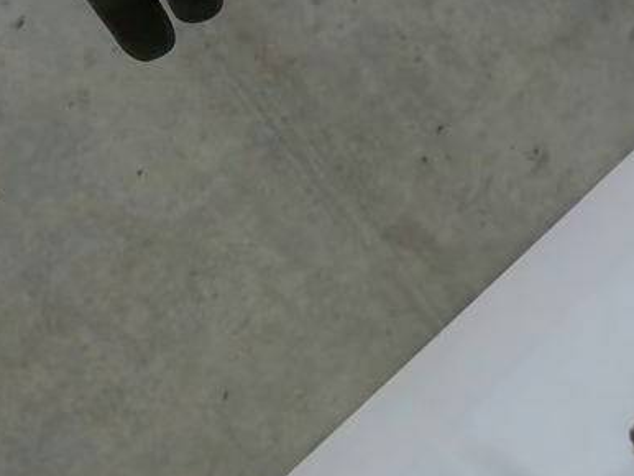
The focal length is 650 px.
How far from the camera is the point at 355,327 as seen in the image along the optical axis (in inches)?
26.19

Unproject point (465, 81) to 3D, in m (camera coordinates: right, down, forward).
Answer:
(0.163, -0.173, 0.689)

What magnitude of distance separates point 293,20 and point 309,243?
0.23 metres

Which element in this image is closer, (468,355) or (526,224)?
(468,355)

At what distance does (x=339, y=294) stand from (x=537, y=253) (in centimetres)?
21.4

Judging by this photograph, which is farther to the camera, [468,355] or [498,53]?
[498,53]

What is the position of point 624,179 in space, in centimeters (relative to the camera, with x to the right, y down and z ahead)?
(33.8, -6.4, 67.5)

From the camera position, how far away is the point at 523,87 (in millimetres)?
704

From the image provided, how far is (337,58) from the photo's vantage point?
65.9cm

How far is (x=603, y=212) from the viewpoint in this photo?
64.8 cm

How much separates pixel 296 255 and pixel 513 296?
0.719ft

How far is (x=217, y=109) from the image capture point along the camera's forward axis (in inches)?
24.94

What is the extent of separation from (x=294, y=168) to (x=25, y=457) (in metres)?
0.35

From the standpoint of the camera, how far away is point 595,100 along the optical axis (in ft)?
2.37

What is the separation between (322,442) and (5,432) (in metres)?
0.28

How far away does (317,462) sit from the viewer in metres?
0.61

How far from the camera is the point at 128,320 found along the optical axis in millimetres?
617

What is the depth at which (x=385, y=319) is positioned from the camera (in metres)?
0.67

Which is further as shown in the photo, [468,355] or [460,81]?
[460,81]

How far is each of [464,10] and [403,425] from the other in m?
0.44

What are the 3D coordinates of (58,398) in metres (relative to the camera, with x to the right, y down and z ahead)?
(-0.228, 0.142, 0.606)
